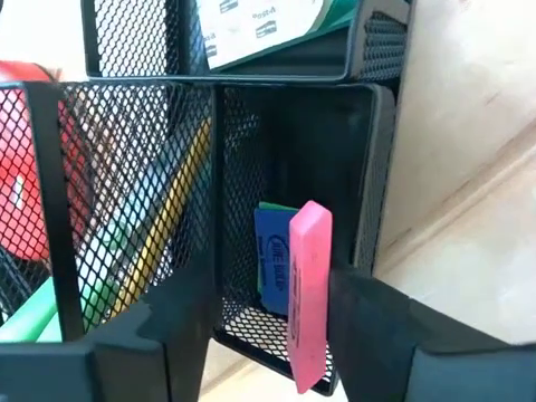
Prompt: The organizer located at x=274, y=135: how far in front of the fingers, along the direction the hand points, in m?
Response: 0.060 m

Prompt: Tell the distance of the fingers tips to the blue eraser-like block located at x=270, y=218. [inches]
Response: 1.8 in

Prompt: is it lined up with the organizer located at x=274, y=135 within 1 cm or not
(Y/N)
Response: N

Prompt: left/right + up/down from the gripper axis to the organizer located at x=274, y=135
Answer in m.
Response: right 0.008 m and up 0.030 m

